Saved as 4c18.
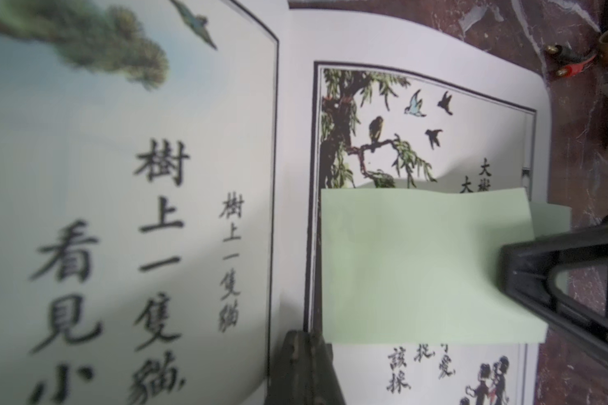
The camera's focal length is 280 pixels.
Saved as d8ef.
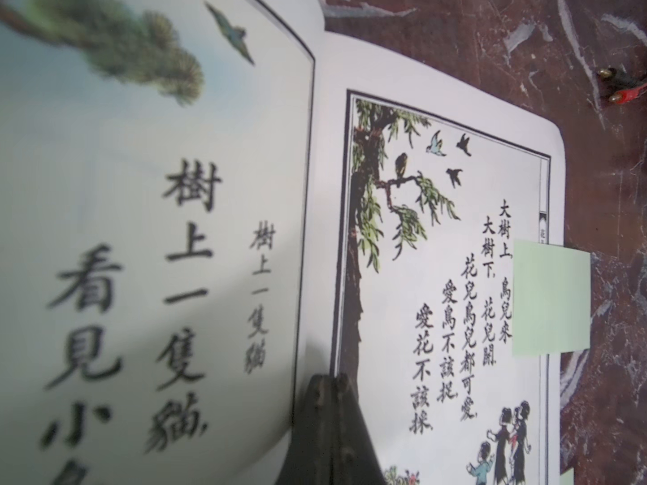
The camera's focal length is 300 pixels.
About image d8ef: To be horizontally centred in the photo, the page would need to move left.
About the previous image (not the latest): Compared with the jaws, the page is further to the left in the image.
